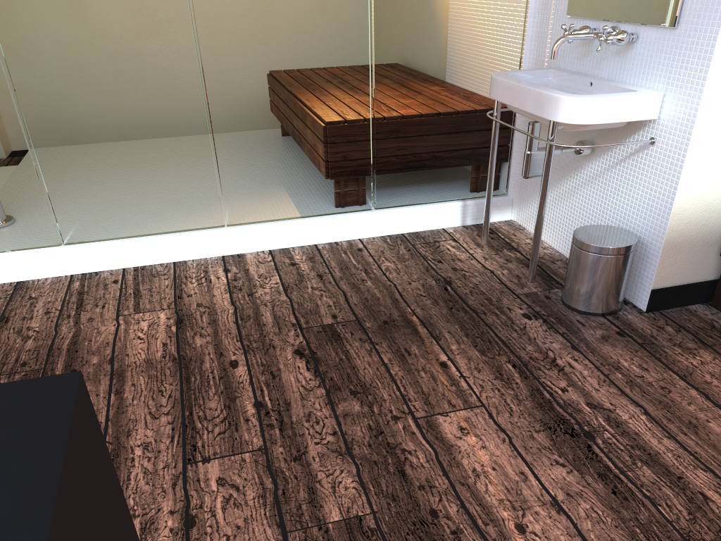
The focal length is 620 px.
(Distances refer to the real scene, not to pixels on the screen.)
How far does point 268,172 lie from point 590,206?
4.42 ft

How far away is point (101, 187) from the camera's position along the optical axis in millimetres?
2546

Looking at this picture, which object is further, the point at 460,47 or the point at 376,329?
the point at 460,47

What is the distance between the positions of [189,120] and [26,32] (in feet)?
2.04

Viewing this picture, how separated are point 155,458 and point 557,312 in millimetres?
1468

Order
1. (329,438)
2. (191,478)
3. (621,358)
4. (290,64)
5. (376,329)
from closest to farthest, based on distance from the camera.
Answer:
(191,478) → (329,438) → (621,358) → (376,329) → (290,64)

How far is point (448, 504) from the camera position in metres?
1.51

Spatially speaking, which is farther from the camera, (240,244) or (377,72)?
(240,244)

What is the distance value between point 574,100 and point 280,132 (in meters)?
1.21

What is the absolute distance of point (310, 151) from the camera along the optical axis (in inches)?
107

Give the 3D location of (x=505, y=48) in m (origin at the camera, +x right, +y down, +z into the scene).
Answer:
(0.63, -1.08, 2.72)

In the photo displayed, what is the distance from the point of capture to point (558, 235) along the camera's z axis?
9.06 ft

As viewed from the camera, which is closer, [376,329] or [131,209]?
[376,329]

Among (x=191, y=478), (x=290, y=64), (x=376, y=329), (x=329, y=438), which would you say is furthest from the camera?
(x=290, y=64)

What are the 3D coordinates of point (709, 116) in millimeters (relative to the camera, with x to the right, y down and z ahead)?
(1074, -550, 1920)

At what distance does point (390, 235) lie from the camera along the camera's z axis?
2985 mm

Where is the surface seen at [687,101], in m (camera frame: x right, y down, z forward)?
(1.01, -0.60, 1.93)

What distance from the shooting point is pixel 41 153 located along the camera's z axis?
2421 millimetres

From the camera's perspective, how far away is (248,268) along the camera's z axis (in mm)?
2694

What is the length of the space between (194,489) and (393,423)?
56 cm

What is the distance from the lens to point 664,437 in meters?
1.69

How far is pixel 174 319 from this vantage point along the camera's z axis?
7.58 feet

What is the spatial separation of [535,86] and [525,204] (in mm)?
897
